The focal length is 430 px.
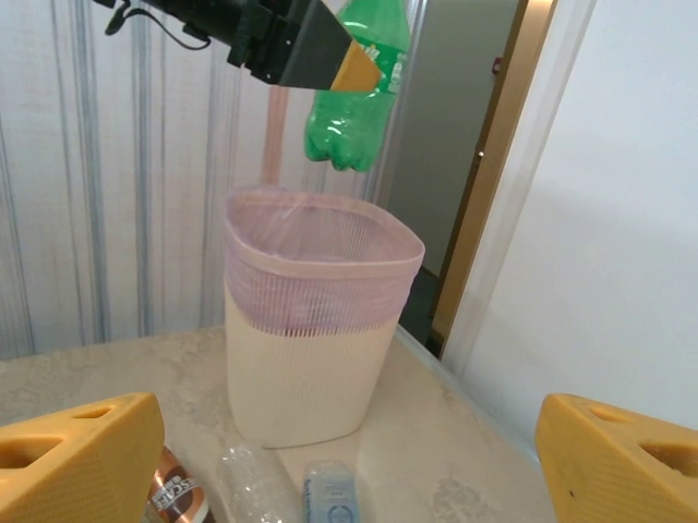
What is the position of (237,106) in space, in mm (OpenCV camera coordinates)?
(-188, -264, 739)

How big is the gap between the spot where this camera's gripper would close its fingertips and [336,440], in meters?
0.579

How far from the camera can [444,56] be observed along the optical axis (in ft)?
9.008

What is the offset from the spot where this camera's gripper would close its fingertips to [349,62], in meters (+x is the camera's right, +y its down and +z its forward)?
(0.001, -0.166, 0.195)

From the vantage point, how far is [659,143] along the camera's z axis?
56.0 centimetres

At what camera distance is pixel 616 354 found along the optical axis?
0.623 m

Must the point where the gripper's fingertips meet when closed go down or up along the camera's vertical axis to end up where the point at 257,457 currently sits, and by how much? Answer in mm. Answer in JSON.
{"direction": "down", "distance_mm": 205}

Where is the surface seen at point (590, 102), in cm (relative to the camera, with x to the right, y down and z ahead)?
(36.3, -23.2, 63.4)

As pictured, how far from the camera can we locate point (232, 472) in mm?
492

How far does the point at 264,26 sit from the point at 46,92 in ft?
1.630

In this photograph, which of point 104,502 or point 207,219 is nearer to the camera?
point 104,502

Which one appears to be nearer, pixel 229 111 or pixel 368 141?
pixel 368 141

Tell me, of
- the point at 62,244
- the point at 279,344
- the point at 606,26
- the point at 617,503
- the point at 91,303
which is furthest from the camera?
the point at 91,303

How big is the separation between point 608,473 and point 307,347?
45.1 centimetres

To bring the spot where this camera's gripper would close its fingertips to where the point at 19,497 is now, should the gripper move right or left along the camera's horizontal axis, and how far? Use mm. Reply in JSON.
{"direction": "left", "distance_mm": 44}

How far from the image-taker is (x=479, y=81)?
251.3 centimetres

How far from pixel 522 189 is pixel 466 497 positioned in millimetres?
495

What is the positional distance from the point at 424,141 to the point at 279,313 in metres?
2.677

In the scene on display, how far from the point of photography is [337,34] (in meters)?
0.279

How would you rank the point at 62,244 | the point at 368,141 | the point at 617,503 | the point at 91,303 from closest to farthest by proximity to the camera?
1. the point at 617,503
2. the point at 368,141
3. the point at 62,244
4. the point at 91,303

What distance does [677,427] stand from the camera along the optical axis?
75 millimetres

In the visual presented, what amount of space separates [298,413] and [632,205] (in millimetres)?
539

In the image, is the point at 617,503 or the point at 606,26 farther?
the point at 606,26

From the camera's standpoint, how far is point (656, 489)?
0.060 metres

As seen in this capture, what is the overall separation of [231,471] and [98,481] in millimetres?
477

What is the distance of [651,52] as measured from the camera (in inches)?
22.09

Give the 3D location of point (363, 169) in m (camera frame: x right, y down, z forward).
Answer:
(0.014, -0.075, 0.358)
